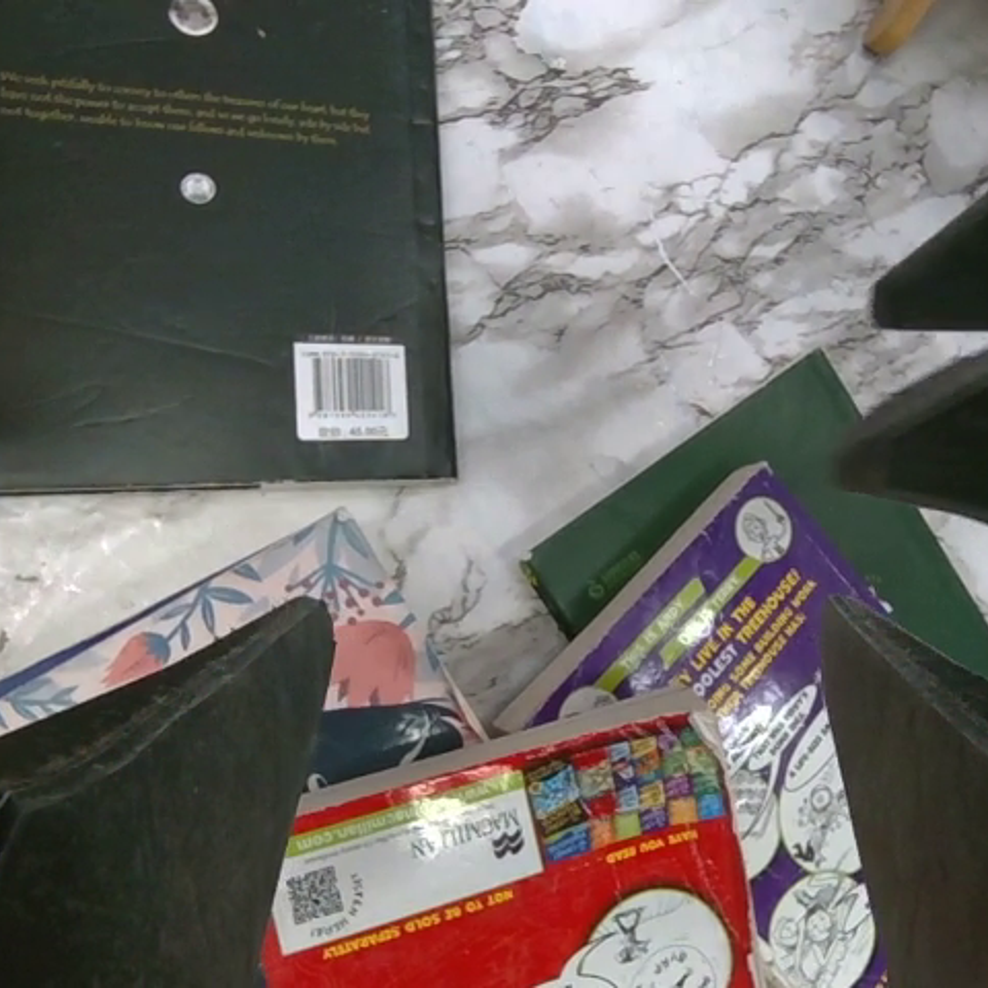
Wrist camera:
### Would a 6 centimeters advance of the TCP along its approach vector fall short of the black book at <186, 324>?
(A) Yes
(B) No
(A) Yes

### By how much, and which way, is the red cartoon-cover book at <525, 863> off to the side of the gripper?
1.7 centimeters to the left.

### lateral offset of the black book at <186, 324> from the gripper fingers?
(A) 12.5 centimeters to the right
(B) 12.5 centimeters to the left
(B) 12.5 centimeters to the left

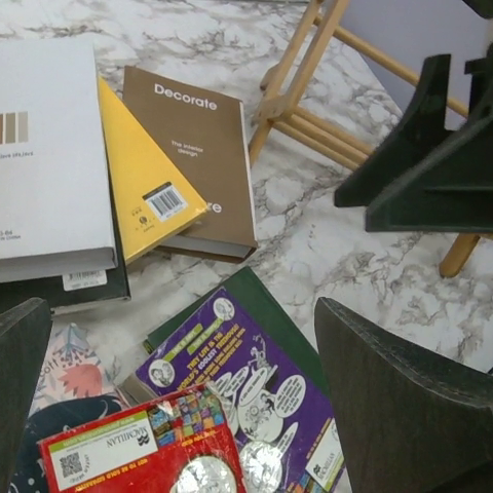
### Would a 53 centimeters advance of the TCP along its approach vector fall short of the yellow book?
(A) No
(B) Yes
(A) No

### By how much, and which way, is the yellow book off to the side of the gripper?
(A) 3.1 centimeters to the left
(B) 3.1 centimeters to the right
(A) 3.1 centimeters to the left

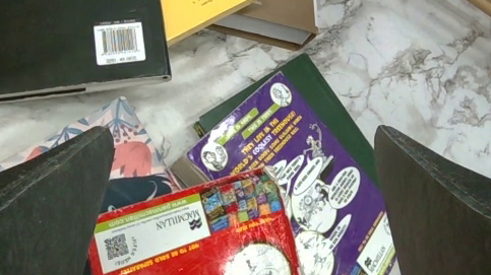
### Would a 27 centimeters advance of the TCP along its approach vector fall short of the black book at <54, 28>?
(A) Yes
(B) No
(B) No

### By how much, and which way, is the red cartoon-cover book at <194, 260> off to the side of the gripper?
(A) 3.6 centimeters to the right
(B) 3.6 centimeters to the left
(B) 3.6 centimeters to the left

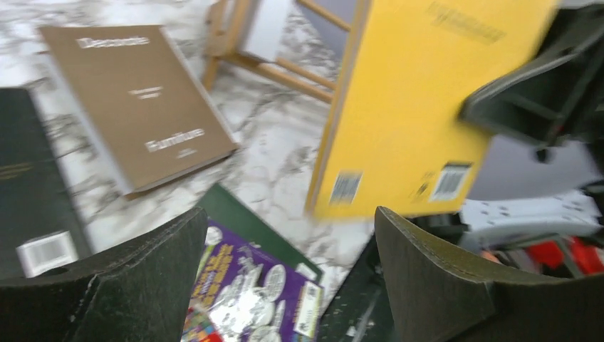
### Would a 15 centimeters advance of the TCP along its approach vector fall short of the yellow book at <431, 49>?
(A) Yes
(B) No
(B) No

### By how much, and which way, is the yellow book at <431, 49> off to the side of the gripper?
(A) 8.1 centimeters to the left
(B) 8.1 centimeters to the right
(B) 8.1 centimeters to the right

